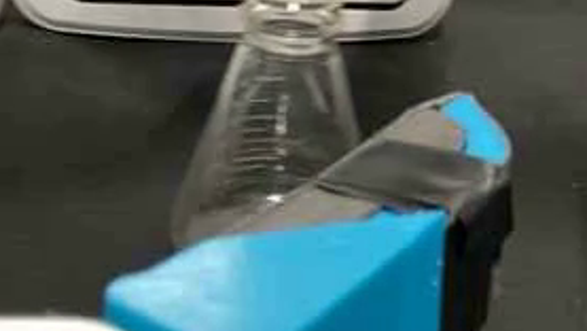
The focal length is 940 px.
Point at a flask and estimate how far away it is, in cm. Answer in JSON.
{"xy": [280, 122], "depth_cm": 33.0}
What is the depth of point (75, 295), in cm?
34.3
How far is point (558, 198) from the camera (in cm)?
43.5
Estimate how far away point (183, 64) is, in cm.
52.9
